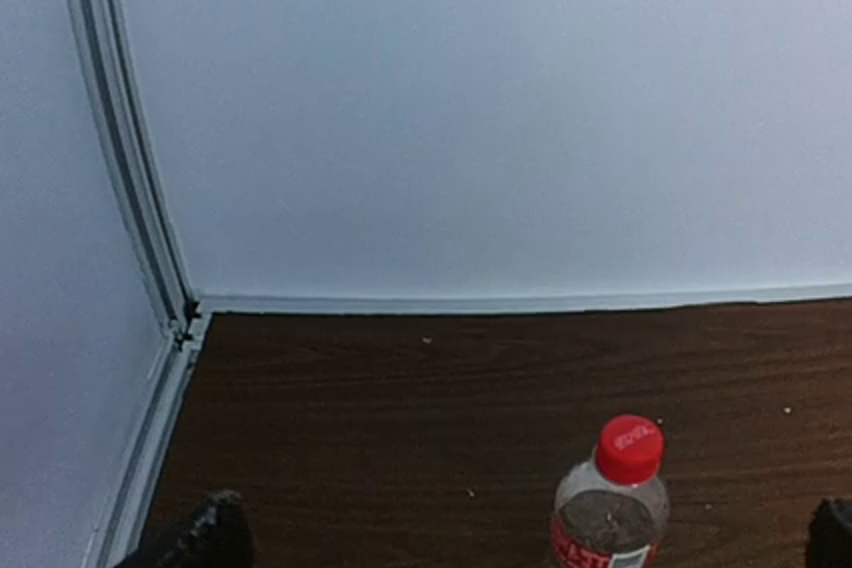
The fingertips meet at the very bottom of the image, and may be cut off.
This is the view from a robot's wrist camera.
L/R of the red-capped bottle w.r.t. gripper:
Right.
the red-capped bottle along-axis offset from the gripper tips:
15cm.
TCP to the red cap along tool axis:
16cm.
hand lateral shift for the red cap:
5cm right.
